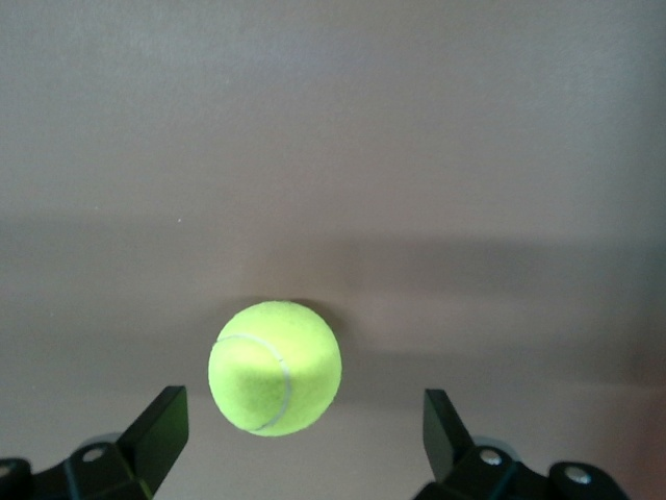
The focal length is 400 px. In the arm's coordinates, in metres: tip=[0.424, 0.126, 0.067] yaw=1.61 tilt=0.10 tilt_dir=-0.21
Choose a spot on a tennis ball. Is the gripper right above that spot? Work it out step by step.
Tennis ball: pixel (274, 364)
Going straight down, the gripper lands at: (311, 380)
Gap right in the image ≈ -0.016 m
Gap up in the image ≈ 0.010 m
Image right, in the arm's axes = (cos(yaw), sin(yaw)) = (cos(1.61), sin(1.61)) = (-0.039, 0.999)
Image up, in the arm's axes = (-sin(yaw), cos(yaw)) = (-0.999, -0.039)
Move = gap right · image right + gap up · image up = -0.016 · (-0.039, 0.999) + 0.010 · (-0.999, -0.039) = (-0.009, -0.016) m
New position = tip + move = (0.424, 0.126) + (-0.009, -0.016) = (0.415, 0.110) m
Distance to move = √((-0.009)² + (-0.016)²) = 0.018 m
Lined up (within 0.02 m)? 0.018 < 0.02, so yes
